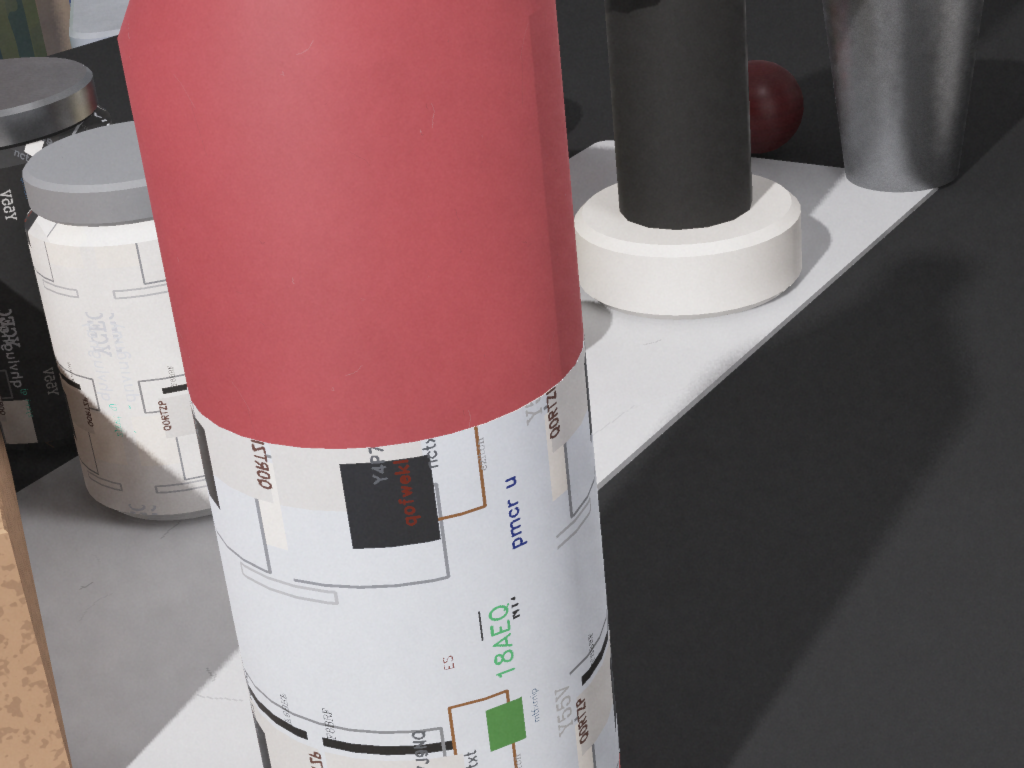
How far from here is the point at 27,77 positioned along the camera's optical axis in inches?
26.43

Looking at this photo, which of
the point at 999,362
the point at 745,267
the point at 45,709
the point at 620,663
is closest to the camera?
the point at 45,709

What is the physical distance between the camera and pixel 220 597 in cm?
58.1

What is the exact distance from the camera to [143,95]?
0.329 m

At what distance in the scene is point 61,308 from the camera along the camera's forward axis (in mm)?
597

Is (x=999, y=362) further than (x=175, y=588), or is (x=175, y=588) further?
(x=999, y=362)

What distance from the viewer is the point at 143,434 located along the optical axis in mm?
609

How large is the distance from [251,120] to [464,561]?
0.336 ft

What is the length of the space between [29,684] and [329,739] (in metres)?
0.124

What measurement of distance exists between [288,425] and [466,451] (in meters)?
0.036

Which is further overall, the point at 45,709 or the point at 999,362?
the point at 999,362

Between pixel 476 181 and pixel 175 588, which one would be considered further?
pixel 175 588

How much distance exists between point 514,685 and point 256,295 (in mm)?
106

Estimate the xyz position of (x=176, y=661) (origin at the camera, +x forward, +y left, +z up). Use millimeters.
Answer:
(549, 107, -89)

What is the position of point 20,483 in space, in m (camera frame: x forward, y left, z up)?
(0.674, 0.193, -0.039)

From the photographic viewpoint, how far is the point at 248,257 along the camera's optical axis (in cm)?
32.8

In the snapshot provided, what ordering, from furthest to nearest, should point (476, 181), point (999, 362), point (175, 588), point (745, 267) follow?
point (745, 267)
point (999, 362)
point (175, 588)
point (476, 181)

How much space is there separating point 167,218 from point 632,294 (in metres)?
0.422

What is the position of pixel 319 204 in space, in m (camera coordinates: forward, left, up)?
(0.319, 0.036, 0.033)

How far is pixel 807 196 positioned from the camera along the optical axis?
863mm

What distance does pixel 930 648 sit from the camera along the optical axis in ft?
1.713

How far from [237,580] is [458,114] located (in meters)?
0.122

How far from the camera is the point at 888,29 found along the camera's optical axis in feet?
2.662
